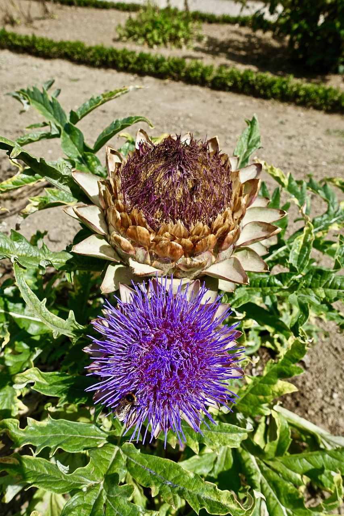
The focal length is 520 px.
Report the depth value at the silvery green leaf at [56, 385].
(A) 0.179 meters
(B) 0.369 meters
(B) 0.369 meters
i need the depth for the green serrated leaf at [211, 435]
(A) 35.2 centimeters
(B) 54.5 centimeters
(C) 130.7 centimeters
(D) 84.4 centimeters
(A) 35.2 centimeters
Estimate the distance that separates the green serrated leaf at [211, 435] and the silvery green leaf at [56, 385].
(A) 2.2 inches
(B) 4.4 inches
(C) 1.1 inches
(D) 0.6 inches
(B) 4.4 inches
